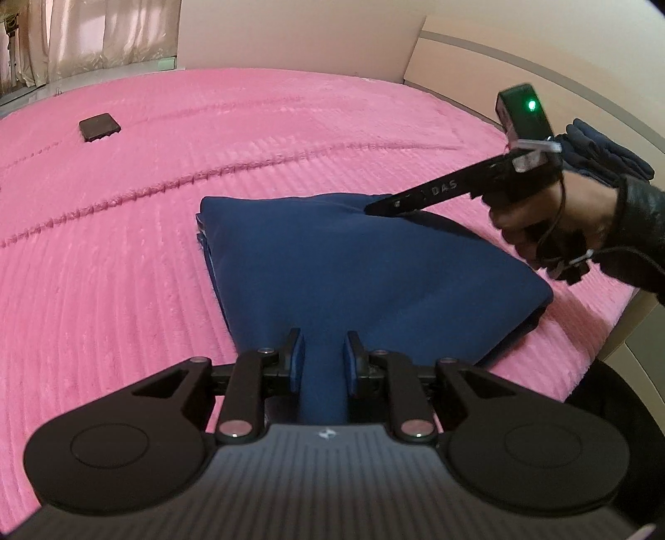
Locate a pink bed and estimate the distance from the camera (mm). If it isn't there, say "unknown".
=> <125, 249>, 224 mm
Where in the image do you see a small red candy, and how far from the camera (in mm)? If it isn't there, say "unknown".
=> unknown
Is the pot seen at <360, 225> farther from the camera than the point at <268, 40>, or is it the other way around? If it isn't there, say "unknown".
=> unknown
